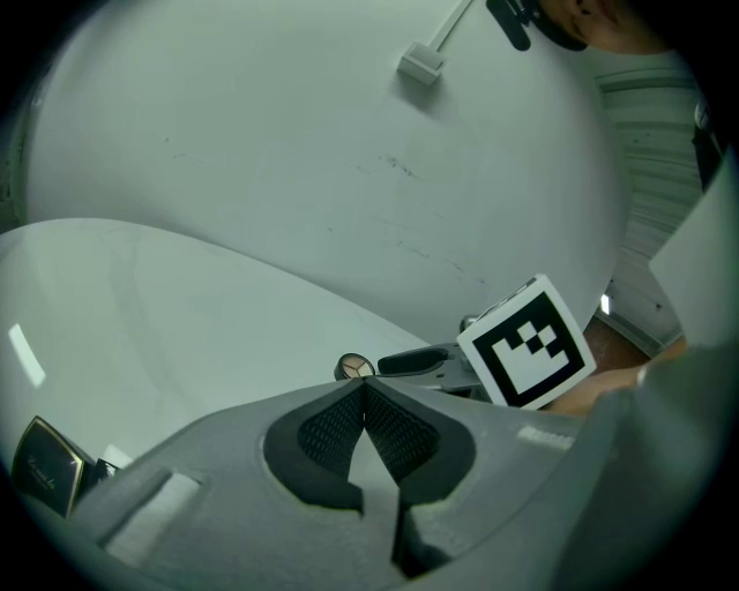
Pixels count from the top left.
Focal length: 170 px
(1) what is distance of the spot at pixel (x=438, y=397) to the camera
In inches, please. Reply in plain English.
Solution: Estimated at 3.1 inches.
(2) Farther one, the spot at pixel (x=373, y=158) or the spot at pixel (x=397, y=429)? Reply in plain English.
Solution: I'd go with the spot at pixel (x=373, y=158).
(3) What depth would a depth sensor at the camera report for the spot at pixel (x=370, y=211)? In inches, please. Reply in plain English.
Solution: Maybe 14.4 inches.
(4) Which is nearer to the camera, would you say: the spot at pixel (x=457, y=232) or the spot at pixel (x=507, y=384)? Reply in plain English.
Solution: The spot at pixel (x=507, y=384), it seems.
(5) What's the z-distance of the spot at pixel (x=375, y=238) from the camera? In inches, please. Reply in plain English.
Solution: Looks like 15.4 inches.
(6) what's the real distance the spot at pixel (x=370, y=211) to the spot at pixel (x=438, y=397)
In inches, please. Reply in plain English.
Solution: I'd say 14.7 inches.
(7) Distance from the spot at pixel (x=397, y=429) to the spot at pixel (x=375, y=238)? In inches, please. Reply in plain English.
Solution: It comes to 14.8 inches.
